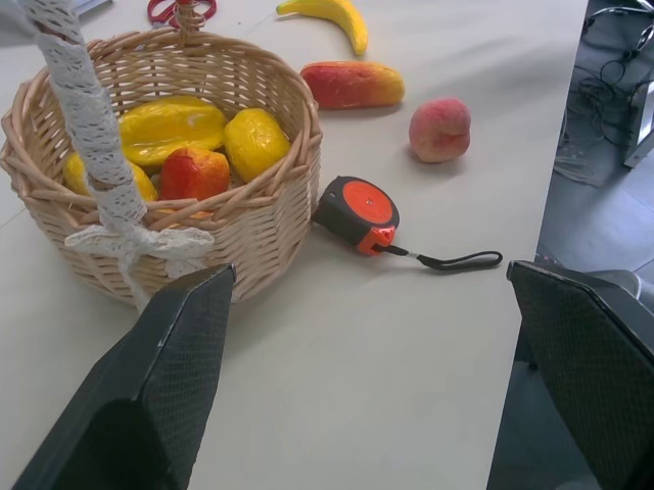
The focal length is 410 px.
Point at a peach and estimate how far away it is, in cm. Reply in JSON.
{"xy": [439, 128], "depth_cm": 35.0}
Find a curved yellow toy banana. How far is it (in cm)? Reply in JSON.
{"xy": [348, 25], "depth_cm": 53.6}
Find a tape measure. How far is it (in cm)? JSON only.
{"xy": [355, 209], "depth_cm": 29.7}
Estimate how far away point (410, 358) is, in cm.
27.1
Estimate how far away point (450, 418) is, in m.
0.249
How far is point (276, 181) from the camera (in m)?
0.226
